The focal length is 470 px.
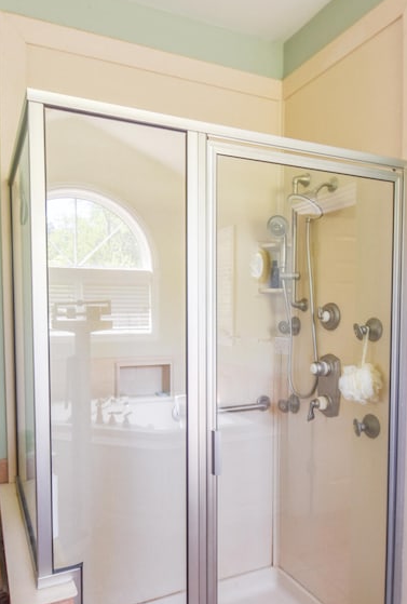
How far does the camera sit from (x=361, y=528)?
1841 mm

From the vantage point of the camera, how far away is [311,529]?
213cm

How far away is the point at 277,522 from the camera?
2.25m

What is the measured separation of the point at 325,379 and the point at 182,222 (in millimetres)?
1015

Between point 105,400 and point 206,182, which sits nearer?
point 206,182

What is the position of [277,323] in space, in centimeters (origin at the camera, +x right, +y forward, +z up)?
(33, 212, -11)

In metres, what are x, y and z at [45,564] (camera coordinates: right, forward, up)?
(-0.40, 1.12, -0.66)

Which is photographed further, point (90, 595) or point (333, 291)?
point (333, 291)

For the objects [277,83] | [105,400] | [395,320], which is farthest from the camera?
[277,83]

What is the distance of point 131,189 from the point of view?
1997mm

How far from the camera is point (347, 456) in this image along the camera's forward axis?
1952 millimetres

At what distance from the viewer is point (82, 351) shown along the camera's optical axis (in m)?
1.92

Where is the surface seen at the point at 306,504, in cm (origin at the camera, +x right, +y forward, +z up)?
(49, 216, -97)

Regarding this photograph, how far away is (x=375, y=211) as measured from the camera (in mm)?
1798

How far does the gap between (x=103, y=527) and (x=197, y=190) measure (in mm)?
1352

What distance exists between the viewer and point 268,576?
85.4 inches

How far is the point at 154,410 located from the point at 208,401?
0.71 meters

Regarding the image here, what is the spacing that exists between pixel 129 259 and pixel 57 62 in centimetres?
80

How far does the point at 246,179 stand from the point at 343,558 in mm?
1603

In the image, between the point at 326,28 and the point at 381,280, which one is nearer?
the point at 381,280

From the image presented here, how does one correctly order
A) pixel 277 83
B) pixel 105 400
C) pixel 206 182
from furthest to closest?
pixel 277 83 → pixel 105 400 → pixel 206 182

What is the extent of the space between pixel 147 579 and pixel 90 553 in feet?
1.47

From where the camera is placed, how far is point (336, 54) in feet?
6.77
